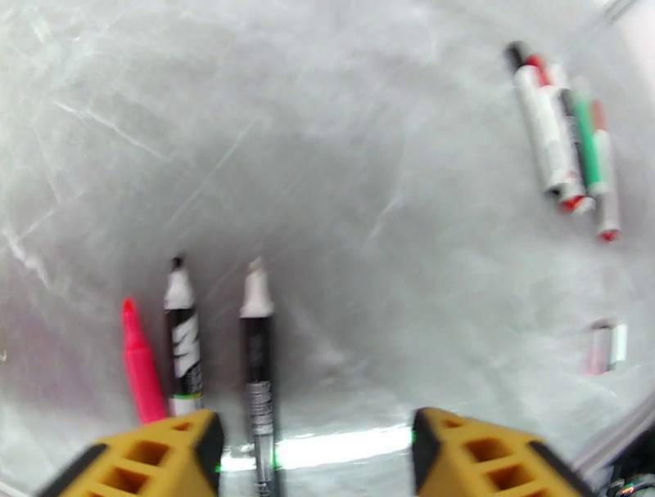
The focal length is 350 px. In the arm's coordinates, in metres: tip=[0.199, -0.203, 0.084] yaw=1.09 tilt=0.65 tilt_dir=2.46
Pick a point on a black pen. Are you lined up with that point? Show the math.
Black pen: at (258, 309)
Going straight down, the gripper lands at: (300, 376)
Error right in the picture ≈ -0.021 m
Error up in the picture ≈ 0.035 m
Picture right, in the arm's axes = (cos(yaw), sin(yaw)) = (cos(1.09), sin(1.09)) = (0.462, 0.887)
Picture up, in the arm's axes = (-sin(yaw), cos(yaw)) = (-0.887, 0.462)
Move = error right × picture right + error up × picture up = -0.021 × (0.462, 0.887) + 0.035 × (-0.887, 0.462) = (-0.041, -0.002) m
New position = tip + move = (0.199, -0.203) + (-0.041, -0.002) = (0.158, -0.205) m
Distance to move = √((-0.041)² + (-0.002)²) = 0.041 m
Lined up (within 0.02 m)? 0.041 ≥ 0.02, so no
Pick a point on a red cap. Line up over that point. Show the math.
Red cap: at (535, 59)
Going straight down, the gripper lands at: (300, 376)
Error right in the picture ≈ 0.204 m
Error up in the picture ≈ 0.244 m
Picture right, in the arm's axes = (cos(yaw), sin(yaw)) = (cos(1.09), sin(1.09)) = (0.462, 0.887)
Picture up, in the arm's axes = (-sin(yaw), cos(yaw)) = (-0.887, 0.462)
Move = error right × picture right + error up × picture up = 0.204 × (0.462, 0.887) + 0.244 × (-0.887, 0.462) = (-0.122, 0.294) m
New position = tip + move = (0.199, -0.203) + (-0.122, 0.294) = (0.077, 0.091) m
Distance to move = √((-0.122)² + 0.294²) = 0.318 m
Lined up before moving (within 0.02 m)? 0.318 ≥ 0.02, so no
